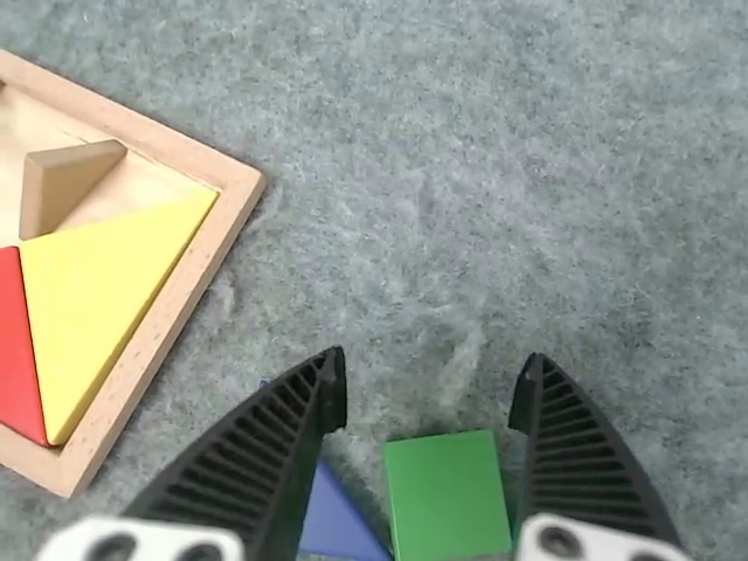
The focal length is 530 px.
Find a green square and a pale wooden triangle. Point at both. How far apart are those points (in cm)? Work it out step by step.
Green square: pixel (448, 508), depth ≈ 17.0 cm
Pale wooden triangle: pixel (61, 175), depth ≈ 19.0 cm
Offset in the image plane ≈ 17.4 cm
Depth offset = 19.0 - 17.0 = 2.0 cm
Straight-line distance = sqrt(offset in the image plane^2 + depth offset^2) = sqrt(17.4^2 + 2.0^2) = 17.5 cm
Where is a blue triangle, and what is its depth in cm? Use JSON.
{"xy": [336, 531], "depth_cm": 17.1}
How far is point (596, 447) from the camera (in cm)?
9.8
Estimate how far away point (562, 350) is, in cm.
19.0
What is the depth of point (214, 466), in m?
0.090
